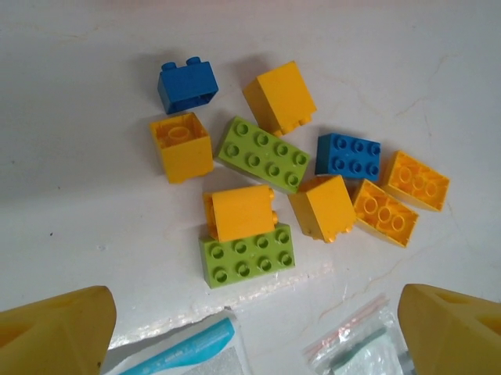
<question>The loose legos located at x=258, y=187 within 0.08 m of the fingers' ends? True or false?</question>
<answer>False.</answer>
